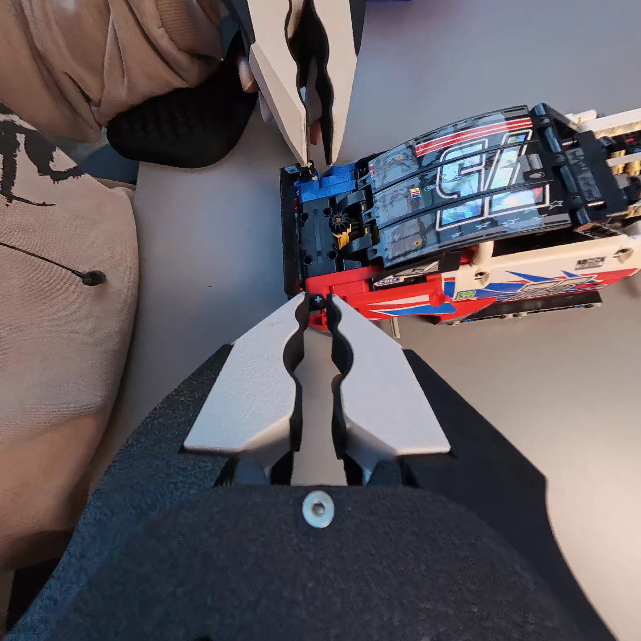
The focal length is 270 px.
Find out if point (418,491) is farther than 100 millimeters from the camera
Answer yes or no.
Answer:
no
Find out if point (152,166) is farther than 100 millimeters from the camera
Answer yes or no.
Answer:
yes
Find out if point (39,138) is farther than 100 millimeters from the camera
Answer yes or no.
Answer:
yes
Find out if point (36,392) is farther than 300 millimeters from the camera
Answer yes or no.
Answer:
no
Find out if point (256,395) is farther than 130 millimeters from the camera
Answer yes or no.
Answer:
no
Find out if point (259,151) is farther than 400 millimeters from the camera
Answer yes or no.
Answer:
no
